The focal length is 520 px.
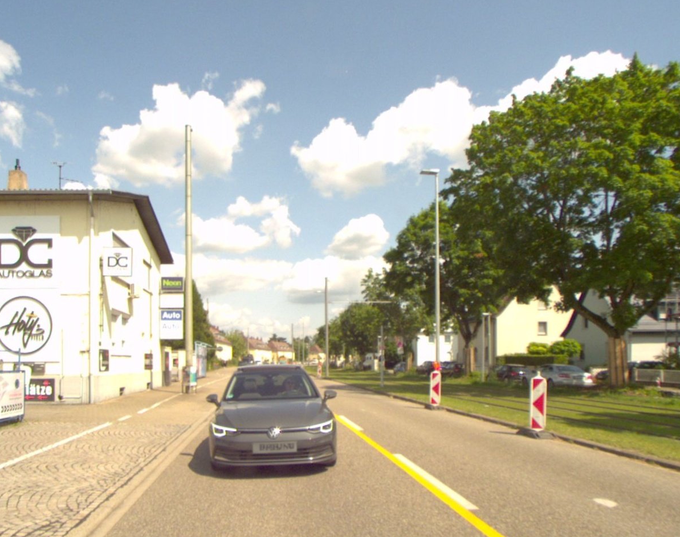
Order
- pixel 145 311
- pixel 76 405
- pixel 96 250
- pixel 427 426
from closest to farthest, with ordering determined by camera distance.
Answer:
1. pixel 427 426
2. pixel 76 405
3. pixel 96 250
4. pixel 145 311

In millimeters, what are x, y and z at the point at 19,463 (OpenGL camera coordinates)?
(-5101, -3031, -7187)

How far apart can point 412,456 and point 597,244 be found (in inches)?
880

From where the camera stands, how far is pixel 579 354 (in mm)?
51492

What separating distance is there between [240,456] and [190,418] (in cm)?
900

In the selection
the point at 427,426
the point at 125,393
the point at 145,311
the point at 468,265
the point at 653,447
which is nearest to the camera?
the point at 653,447

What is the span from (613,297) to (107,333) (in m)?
21.4

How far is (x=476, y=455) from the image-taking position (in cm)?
870

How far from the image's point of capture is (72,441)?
9.37 m

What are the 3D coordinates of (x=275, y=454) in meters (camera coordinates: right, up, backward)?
(-0.86, -2.39, -6.32)

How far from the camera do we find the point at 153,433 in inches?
427

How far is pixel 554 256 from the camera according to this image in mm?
25516

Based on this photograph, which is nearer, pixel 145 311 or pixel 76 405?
pixel 76 405

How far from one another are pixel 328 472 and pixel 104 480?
10.3ft

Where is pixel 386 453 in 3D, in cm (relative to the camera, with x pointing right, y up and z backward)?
(76, -318, -868)

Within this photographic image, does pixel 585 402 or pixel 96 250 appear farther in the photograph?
pixel 585 402

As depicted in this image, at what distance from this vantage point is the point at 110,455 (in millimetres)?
8108

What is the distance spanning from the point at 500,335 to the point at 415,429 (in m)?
53.1

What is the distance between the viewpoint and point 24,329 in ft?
53.5

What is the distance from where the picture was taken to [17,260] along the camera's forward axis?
16716 millimetres

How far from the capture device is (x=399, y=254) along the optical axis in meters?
42.2

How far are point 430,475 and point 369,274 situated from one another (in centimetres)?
5123

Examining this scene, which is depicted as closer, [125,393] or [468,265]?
[125,393]
